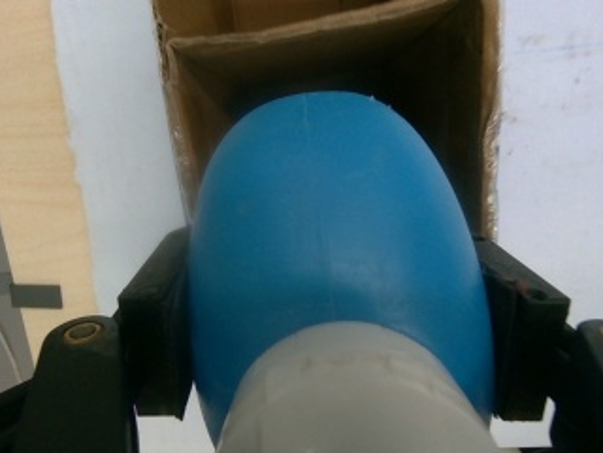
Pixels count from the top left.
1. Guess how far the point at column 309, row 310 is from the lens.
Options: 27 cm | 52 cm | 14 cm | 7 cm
7 cm
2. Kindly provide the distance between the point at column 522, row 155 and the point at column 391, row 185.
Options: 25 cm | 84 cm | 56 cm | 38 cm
25 cm
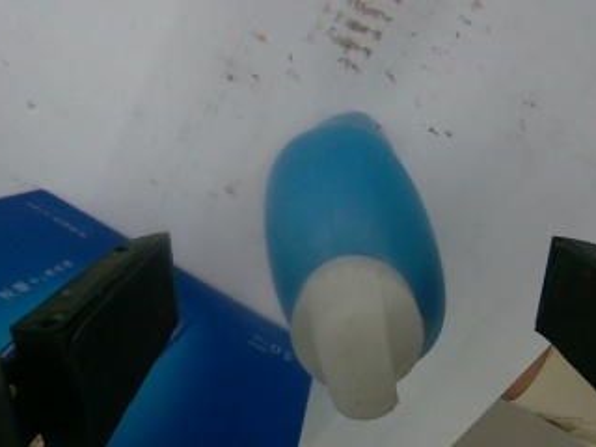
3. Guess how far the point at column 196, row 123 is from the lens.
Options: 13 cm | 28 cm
28 cm
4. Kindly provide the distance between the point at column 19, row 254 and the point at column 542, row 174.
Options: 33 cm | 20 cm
33 cm
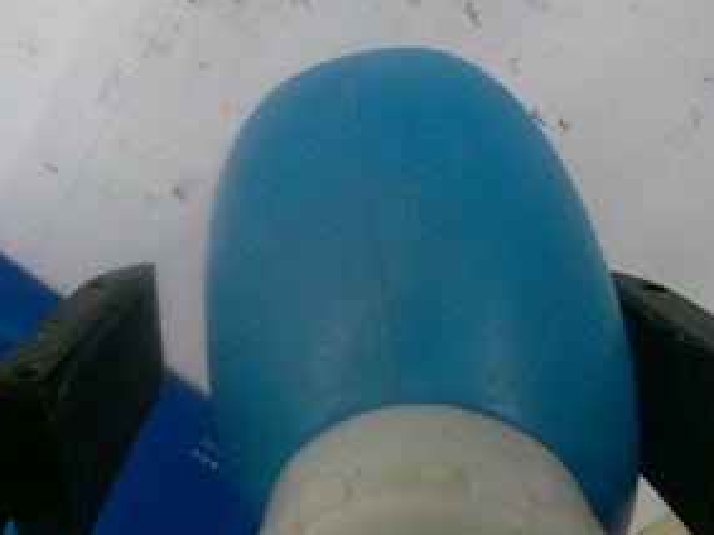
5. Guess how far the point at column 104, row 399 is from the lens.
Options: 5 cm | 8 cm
8 cm
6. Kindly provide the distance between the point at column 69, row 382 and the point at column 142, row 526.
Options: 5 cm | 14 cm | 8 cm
14 cm
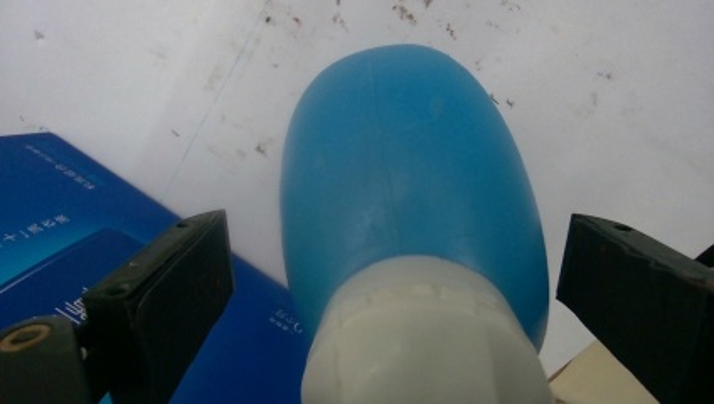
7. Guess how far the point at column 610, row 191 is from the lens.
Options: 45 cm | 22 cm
22 cm
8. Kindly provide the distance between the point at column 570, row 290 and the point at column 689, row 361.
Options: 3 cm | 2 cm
3 cm
